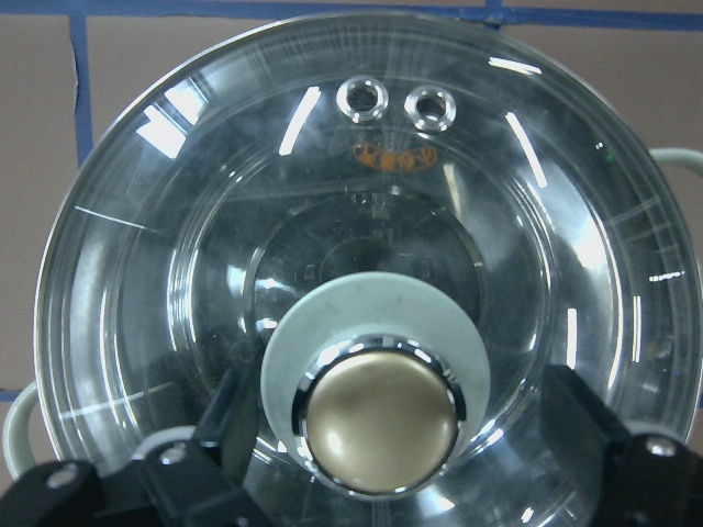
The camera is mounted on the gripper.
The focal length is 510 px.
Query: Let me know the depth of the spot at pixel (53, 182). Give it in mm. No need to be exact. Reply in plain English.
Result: Looks like 307 mm.
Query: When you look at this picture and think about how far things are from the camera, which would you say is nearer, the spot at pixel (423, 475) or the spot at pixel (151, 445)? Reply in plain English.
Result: That would be the spot at pixel (151, 445).
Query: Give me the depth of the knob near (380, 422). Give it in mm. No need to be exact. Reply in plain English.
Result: Looks like 127 mm.
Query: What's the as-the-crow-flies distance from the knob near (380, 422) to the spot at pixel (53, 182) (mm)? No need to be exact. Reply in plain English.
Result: I'd say 275 mm.
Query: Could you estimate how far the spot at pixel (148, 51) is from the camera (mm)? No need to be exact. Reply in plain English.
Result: 298 mm.
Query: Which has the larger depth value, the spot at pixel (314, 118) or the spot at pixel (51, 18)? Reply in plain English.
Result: It's the spot at pixel (51, 18).
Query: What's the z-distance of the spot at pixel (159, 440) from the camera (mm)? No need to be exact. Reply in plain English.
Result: I'd estimate 104 mm.
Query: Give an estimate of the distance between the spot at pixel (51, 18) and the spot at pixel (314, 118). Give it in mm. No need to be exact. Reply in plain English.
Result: roughly 205 mm
